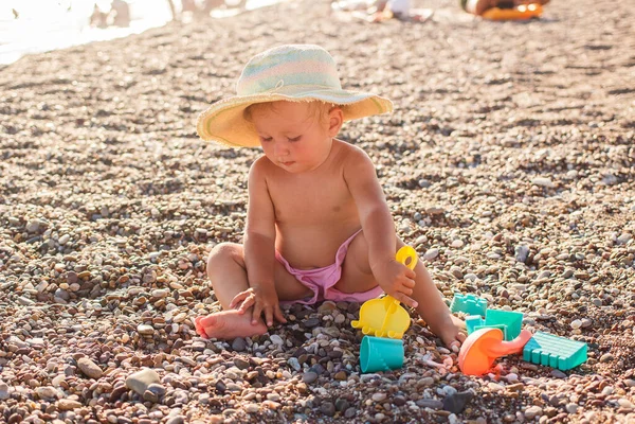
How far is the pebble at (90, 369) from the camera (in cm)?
257.0
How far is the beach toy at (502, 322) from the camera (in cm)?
279.9
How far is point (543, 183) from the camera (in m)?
4.422
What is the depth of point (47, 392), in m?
2.422
